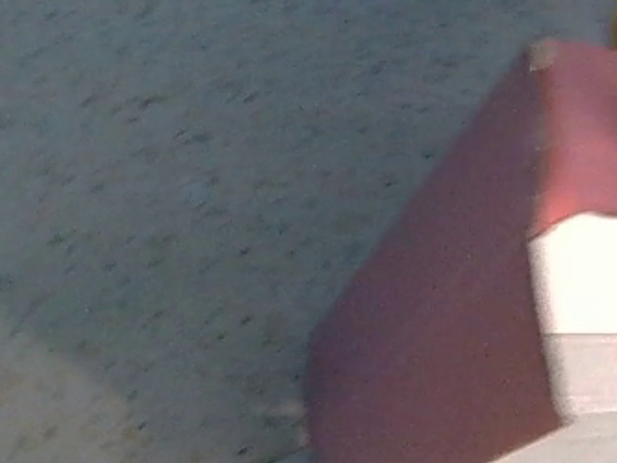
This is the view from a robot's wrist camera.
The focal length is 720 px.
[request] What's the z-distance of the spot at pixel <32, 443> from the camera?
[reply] 18.1 centimetres, roughly.
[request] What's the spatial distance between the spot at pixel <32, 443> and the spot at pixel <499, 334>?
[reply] Just about 13.2 centimetres.
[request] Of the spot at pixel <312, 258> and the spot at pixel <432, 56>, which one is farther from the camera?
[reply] The spot at pixel <432, 56> is further.
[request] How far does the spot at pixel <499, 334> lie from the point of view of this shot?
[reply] I'd say 9.7 centimetres.
